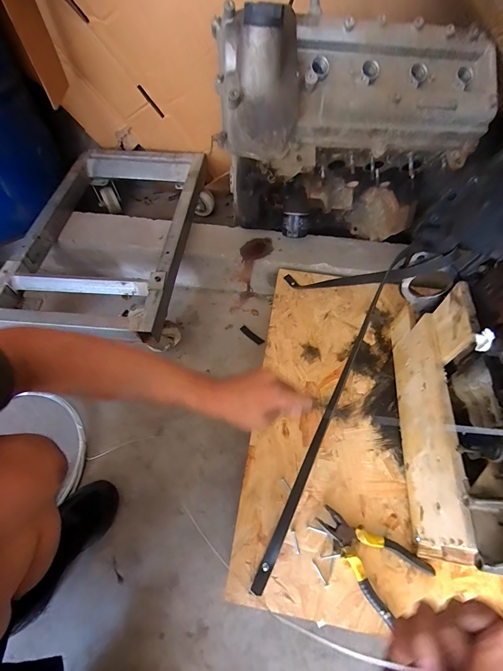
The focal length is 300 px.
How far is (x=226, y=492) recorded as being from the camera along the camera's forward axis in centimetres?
67.0

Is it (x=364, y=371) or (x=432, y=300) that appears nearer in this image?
(x=432, y=300)

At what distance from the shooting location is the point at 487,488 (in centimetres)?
37.7

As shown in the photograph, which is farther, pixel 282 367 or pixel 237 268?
pixel 237 268

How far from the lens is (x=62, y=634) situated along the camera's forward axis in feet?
1.85

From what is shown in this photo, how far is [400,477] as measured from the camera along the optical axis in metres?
0.58

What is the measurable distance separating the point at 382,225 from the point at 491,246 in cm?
45.7

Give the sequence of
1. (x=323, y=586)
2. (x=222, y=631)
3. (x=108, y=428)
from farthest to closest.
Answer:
(x=108, y=428), (x=222, y=631), (x=323, y=586)

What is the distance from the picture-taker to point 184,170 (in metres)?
0.98

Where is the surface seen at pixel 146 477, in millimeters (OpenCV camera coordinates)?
(-243, 329, 693)

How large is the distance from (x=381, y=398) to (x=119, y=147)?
3.904 ft

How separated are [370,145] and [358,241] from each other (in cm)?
35.6

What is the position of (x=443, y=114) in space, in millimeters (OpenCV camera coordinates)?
(308, -354, 478)

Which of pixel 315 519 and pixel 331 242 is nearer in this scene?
pixel 315 519

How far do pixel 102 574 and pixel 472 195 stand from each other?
930 millimetres

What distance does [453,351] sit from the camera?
48.6cm

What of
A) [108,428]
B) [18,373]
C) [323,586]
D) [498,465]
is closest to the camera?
[18,373]

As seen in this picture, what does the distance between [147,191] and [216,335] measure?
29.94 inches

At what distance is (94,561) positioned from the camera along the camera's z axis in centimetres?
61.3

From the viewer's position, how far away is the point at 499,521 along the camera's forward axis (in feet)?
1.17

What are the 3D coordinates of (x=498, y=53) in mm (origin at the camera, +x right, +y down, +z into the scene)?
(399, -456, 483)

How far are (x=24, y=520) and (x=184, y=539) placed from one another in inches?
16.96

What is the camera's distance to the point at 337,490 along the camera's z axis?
563 mm
